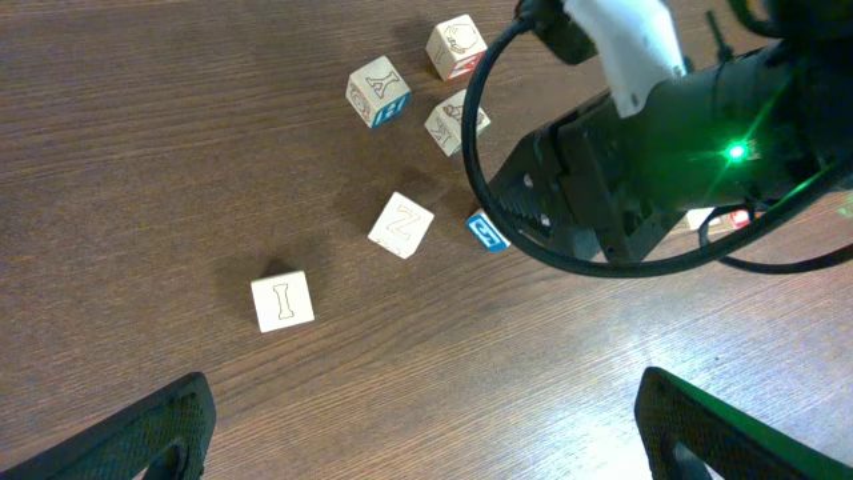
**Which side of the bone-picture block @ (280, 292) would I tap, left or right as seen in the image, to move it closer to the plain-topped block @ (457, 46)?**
Left

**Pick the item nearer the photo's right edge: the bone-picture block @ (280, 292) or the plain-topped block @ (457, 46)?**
The plain-topped block

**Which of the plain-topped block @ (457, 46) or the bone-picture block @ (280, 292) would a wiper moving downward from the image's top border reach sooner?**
The plain-topped block

